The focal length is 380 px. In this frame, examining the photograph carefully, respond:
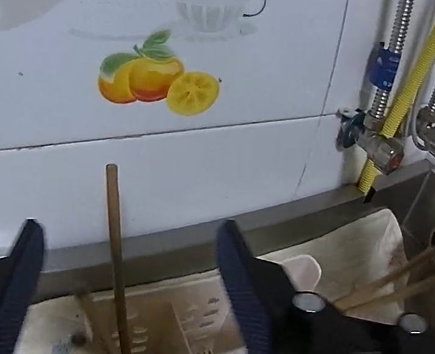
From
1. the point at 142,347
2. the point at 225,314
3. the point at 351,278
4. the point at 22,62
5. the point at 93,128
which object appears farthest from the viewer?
the point at 351,278

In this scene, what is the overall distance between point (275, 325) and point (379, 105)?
0.346 m

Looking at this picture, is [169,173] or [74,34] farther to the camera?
[169,173]

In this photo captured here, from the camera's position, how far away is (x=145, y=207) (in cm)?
33.9

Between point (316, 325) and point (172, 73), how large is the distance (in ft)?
0.748

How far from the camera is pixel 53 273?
29.6 cm

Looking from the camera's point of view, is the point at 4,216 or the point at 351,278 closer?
the point at 4,216

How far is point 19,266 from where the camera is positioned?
0.089 metres

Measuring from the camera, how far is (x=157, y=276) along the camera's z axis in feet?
1.173

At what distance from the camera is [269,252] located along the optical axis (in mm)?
434

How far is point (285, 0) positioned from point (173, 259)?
0.255 metres

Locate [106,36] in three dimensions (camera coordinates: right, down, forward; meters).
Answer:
(-0.072, -0.094, 0.230)

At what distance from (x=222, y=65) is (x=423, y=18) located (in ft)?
0.960

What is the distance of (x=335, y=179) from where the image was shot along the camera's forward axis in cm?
46.9

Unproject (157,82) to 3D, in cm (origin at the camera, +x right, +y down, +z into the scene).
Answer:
(-4.4, -7.0, 27.0)

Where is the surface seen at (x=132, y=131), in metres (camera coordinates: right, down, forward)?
(-0.066, -0.035, 0.285)

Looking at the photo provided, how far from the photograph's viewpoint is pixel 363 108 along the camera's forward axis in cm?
41.5

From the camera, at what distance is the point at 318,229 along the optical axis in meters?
0.466

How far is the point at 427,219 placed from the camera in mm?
588

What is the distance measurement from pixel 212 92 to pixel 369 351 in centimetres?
25.1

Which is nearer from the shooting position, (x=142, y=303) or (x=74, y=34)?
(x=74, y=34)

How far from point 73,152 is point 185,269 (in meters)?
0.170

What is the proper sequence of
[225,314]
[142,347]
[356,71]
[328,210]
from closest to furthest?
[142,347]
[225,314]
[356,71]
[328,210]
